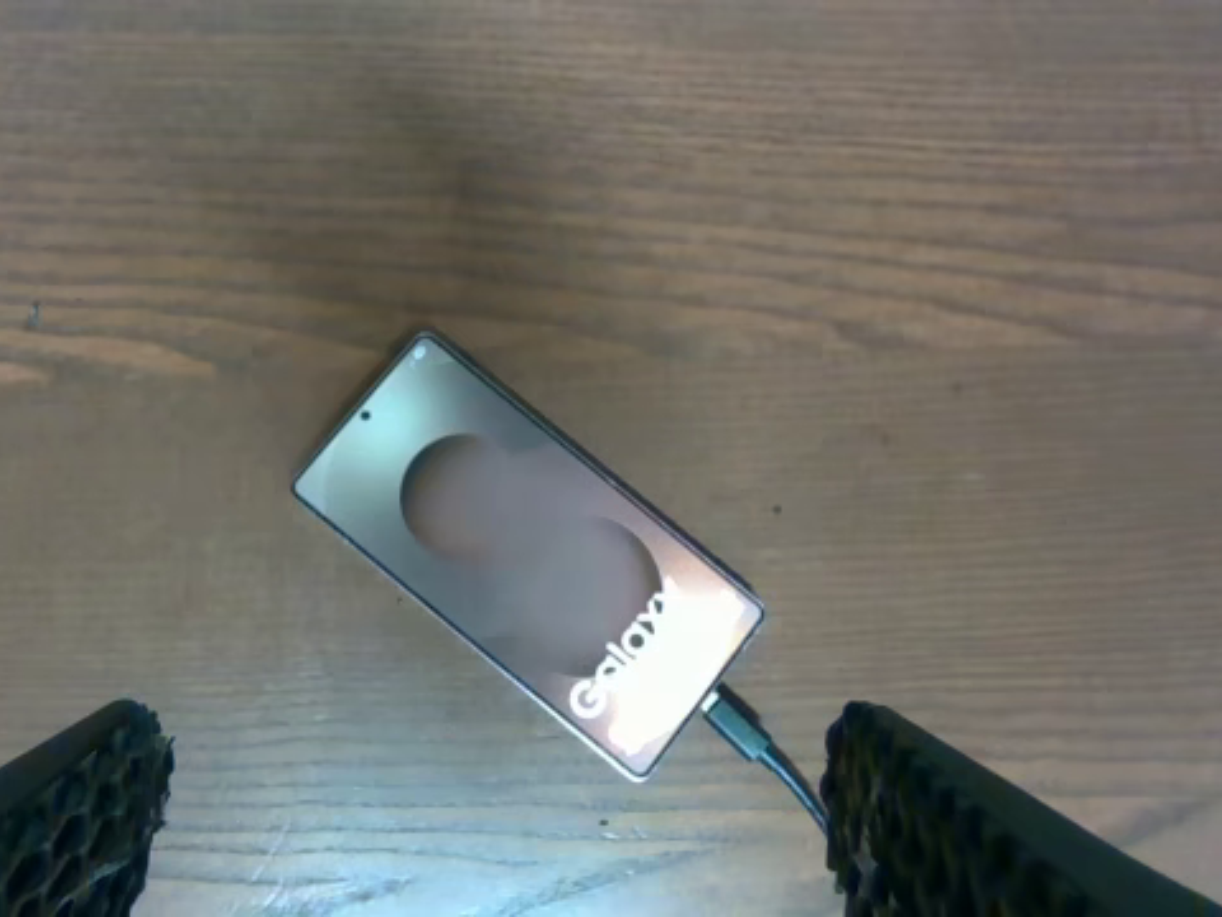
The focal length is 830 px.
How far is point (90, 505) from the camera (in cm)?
29.1
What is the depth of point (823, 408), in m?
0.32
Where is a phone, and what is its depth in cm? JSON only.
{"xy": [487, 513], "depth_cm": 29.4}
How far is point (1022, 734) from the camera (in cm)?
30.6
